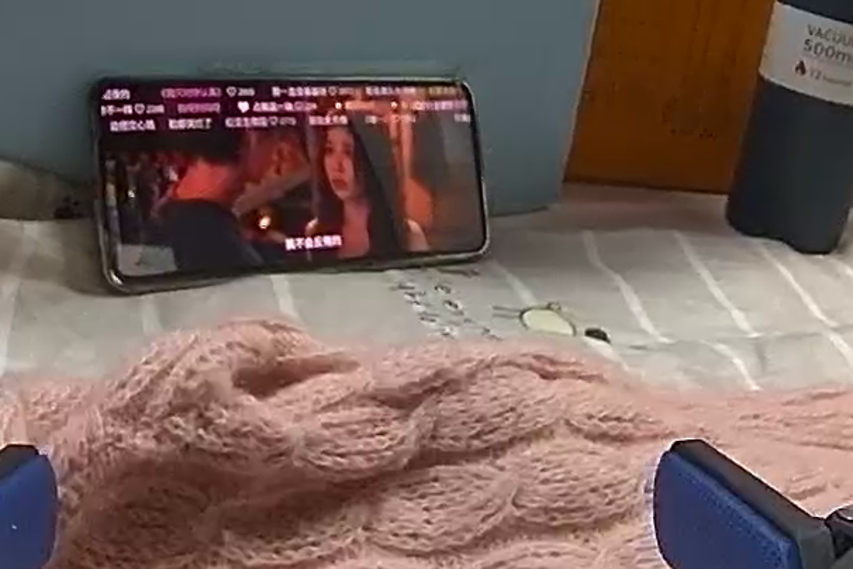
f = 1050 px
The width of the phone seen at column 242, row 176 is 7 centimeters.
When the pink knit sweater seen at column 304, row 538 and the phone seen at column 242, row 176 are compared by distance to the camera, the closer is the pink knit sweater.
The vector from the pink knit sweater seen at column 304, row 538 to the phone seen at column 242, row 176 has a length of 21 centimeters.
